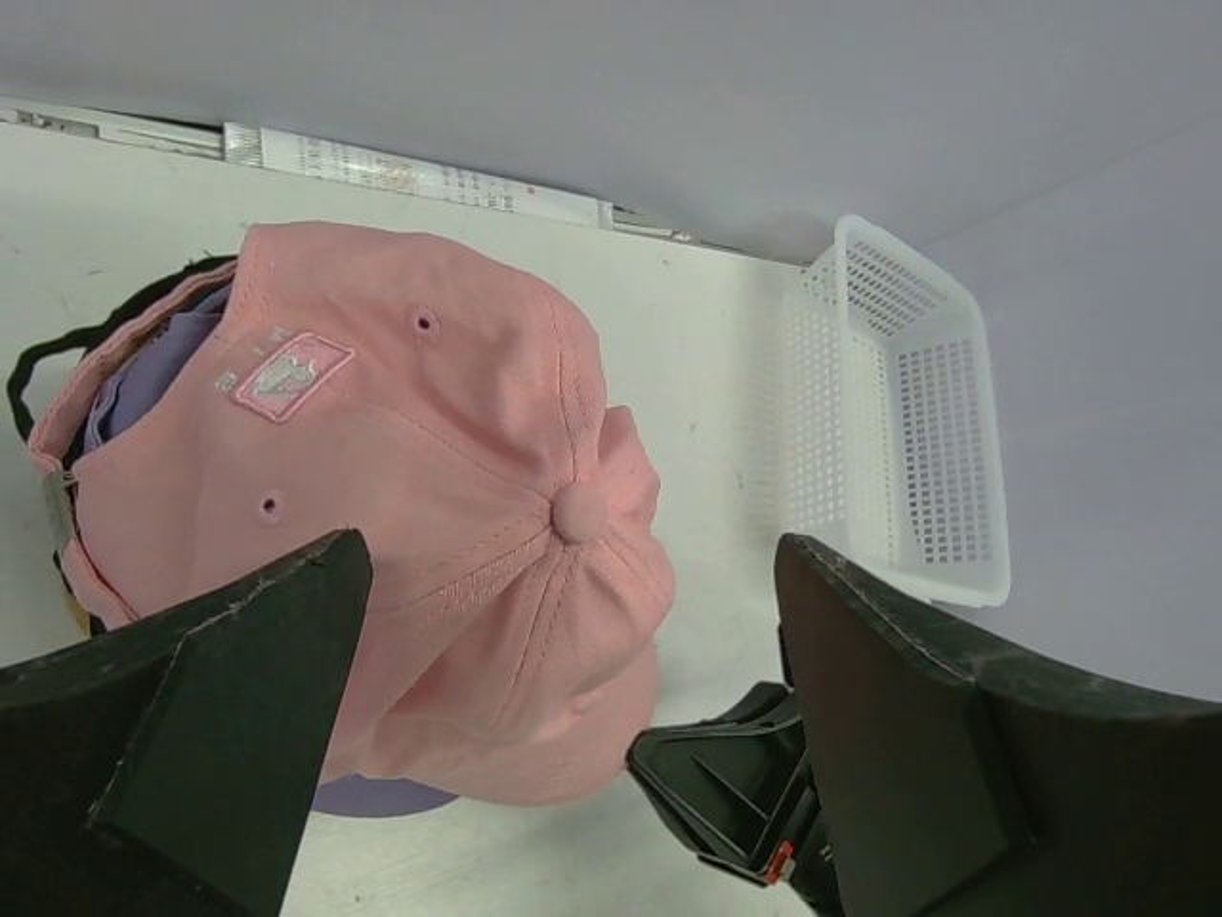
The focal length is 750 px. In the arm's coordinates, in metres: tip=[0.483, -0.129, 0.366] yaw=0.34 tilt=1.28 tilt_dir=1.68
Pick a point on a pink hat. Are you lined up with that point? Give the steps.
Pink hat: pixel (440, 438)
Where the gripper would land, going straight down: (474, 577)
Gap right in the image ≈ -0.010 m
Gap up in the image ≈ 0.033 m
Image right, in the arm's axes = (cos(yaw), sin(yaw)) = (cos(0.34), sin(0.34)) = (0.943, 0.333)
Image up, in the arm's axes = (-sin(yaw), cos(yaw)) = (-0.333, 0.943)
Move = gap right × image right + gap up × image up = -0.010 × (0.943, 0.333) + 0.033 × (-0.333, 0.943) = (-0.020, 0.028) m
Target = tip + move = (0.483, -0.129) + (-0.020, 0.028) = (0.463, -0.101) m
Length of the move = √((-0.020)² + 0.028²) = 0.034 m
Lined up (within 0.02 m)? 0.034 ≥ 0.02, so no
